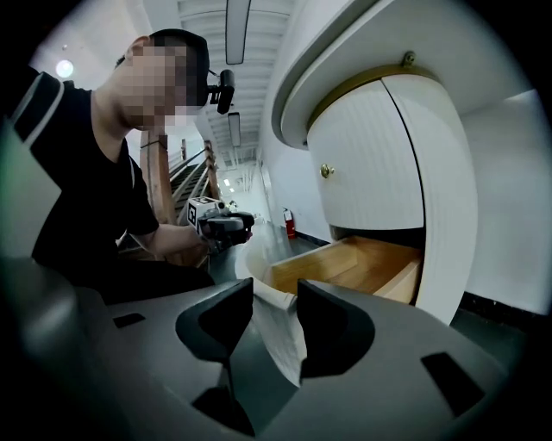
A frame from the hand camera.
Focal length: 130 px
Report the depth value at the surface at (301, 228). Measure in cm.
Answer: about 197.3 centimetres
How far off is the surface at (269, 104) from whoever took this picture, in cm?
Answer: about 196.6 centimetres
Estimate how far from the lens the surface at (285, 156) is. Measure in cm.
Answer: about 191.2 centimetres
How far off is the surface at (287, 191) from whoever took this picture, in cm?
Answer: about 220.3 centimetres
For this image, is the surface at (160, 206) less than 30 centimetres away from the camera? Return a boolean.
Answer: false
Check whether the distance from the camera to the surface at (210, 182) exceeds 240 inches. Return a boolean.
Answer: false
